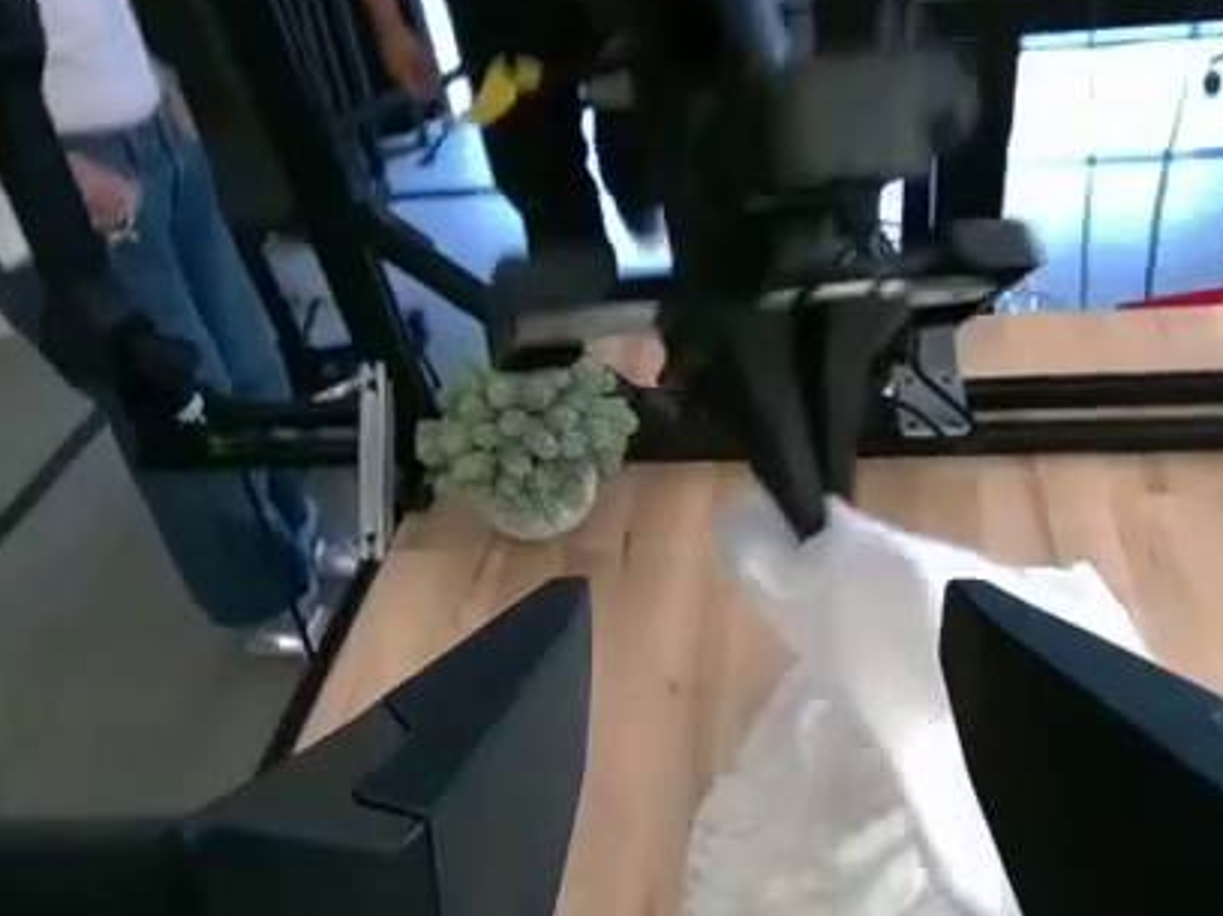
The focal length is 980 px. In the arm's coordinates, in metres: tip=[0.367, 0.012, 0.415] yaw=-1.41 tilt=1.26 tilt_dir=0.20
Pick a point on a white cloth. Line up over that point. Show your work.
White cloth: pixel (848, 887)
Where the gripper would land: below the image
Error right in the image: about 0.023 m
Error up in the image: about 0.130 m
Image right, in the arm's axes = (cos(yaw), sin(yaw)) = (cos(-1.41), sin(-1.41)) = (0.160, -0.987)
Image up, in the arm's axes = (-sin(yaw), cos(yaw)) = (0.987, 0.160)
Move = error right * image right + error up * image up = 0.023 * (0.160, -0.987) + 0.130 * (0.987, 0.160) = (0.132, -0.002) m
Goal = tip + move = (0.367, 0.012) + (0.132, -0.002) = (0.499, 0.010) m
Distance to move = sqrt(0.132^2 + (-0.002)^2) = 0.132 m
Lined up to begin with (within 0.02 m)? 0.132 >= 0.02, so no
